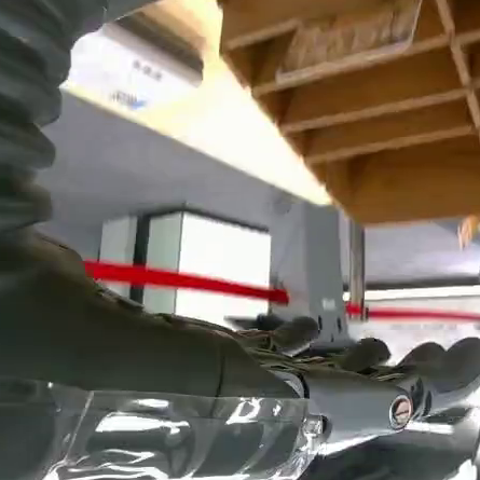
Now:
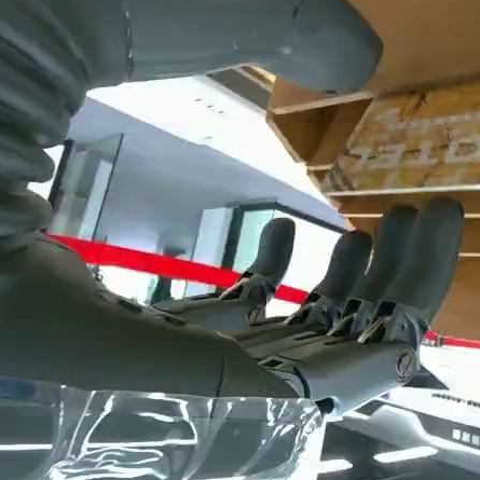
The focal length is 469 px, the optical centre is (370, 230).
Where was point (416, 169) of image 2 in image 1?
[336, 54]
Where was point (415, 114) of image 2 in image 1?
[331, 28]
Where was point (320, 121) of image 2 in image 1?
[258, 55]
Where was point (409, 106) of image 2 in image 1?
[326, 25]
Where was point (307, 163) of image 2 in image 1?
[253, 85]
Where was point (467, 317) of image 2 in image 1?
[382, 209]
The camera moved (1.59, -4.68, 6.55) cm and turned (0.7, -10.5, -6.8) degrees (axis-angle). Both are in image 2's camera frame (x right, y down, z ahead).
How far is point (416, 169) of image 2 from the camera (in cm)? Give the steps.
Match in image 1: (336, 54)
Lens distortion: small
Without the rotation = (336, 54) rotated by (-0.7, 10.5, 6.8) degrees = (443, 62)
Shift in y = 62 - 169 = -107 px
Pixels from centre = 62 - 230 = -168 px
Depth = (focal length × move down - pixels from centre × move ahead) / shift = (469 × (-4.68) - (-168) × 6.55) / (-107) = (-2194.92 - (-1100.4)) / (-107) = -1094.52 / (-107) = 10.2 cm
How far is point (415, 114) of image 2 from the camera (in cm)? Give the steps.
Match in image 1: (331, 28)
Lens distortion: small
Without the rotation = (331, 28) rotated by (-0.7, 10.5, 6.8) degrees = (441, 35)
Shift in y = 35 - 114 = -79 px
Pixels from centre = 35 - 230 = -195 px
Depth = (focal length × move down - pixels from centre × move ahead) / shift = (469 × (-4.68) - (-195) × 6.55) / (-79) = (-2194.92 - (-1277.25)) / (-79) = -917.67 / (-79) = 11.6 cm
